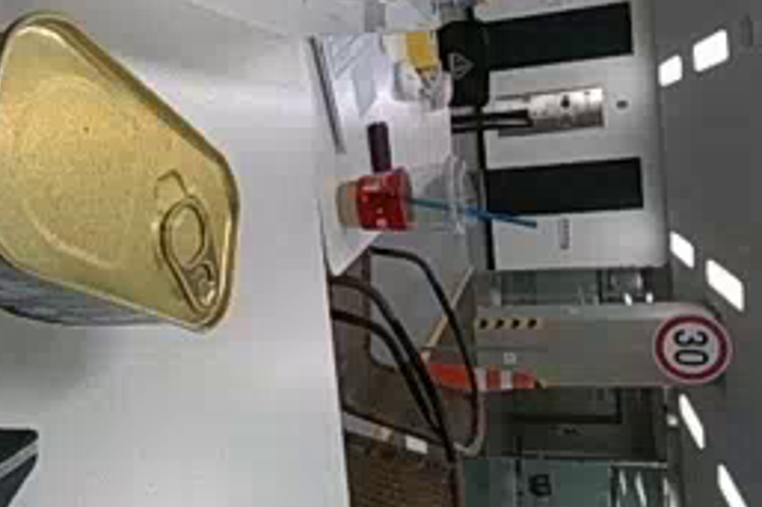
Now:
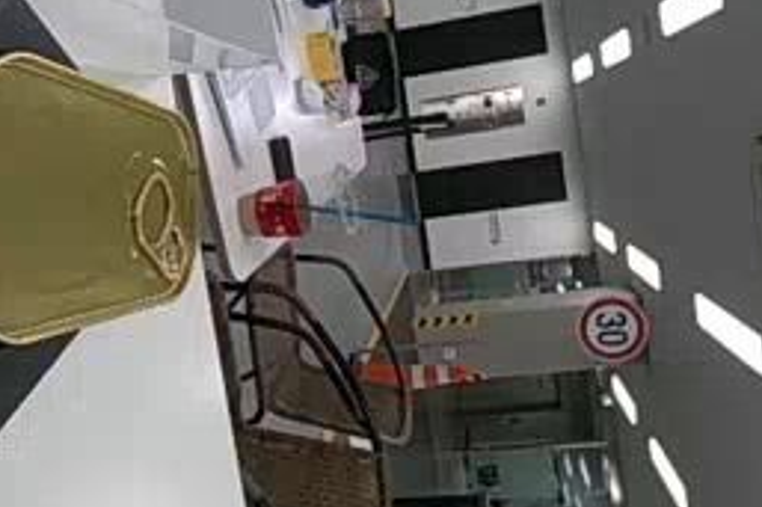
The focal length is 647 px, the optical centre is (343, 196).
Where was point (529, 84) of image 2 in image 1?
[610, 85]
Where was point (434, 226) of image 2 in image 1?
[500, 227]
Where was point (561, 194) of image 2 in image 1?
[637, 202]
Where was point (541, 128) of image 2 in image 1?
[619, 132]
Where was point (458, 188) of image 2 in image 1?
[527, 189]
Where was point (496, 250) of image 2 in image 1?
[564, 255]
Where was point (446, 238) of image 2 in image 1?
[512, 240]
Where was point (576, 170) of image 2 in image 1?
[655, 178]
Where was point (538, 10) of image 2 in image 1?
[625, 8]
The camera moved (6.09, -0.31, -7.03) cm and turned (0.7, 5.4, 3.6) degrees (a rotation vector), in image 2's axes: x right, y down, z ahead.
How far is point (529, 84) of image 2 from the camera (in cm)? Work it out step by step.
Same point in image 1: (610, 85)
Lens distortion: small
Corrected for the turn = (610, 85) rotated by (-0.7, -5.4, -3.6) degrees = (534, 83)
Shift in x = 534 - 529 = 5 px, too small to triangulate
Depth by eye ≈ 778.8 cm
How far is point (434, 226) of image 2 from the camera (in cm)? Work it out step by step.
Same point in image 1: (500, 227)
Lens distortion: small
Corrected for the turn = (500, 227) rotated by (-0.7, -5.4, -3.6) degrees = (439, 226)
Shift in x = 439 - 434 = 5 px, too small to triangulate
Depth by eye ≈ 808.8 cm
